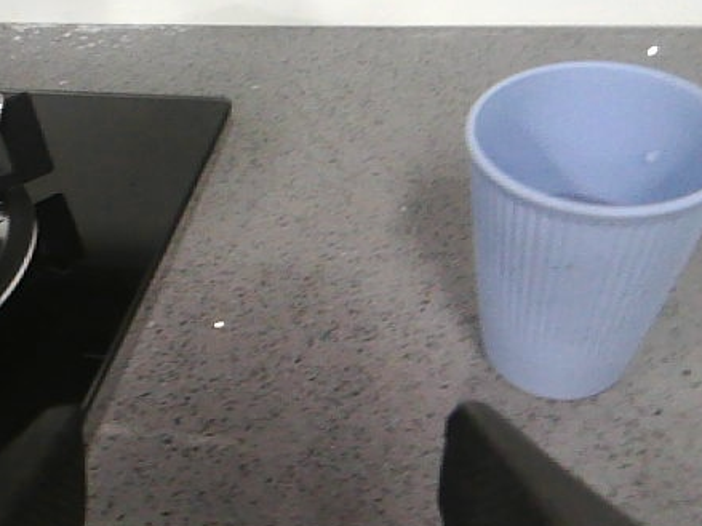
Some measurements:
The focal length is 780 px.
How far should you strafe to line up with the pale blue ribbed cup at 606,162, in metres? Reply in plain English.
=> The lateral shift required before the jaws line up with the pale blue ribbed cup at 606,162 is 0.124 m to the right.
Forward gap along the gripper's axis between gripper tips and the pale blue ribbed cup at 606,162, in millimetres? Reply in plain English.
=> The gripper's remaining advance to be level with the pale blue ribbed cup at 606,162 is 180 mm.
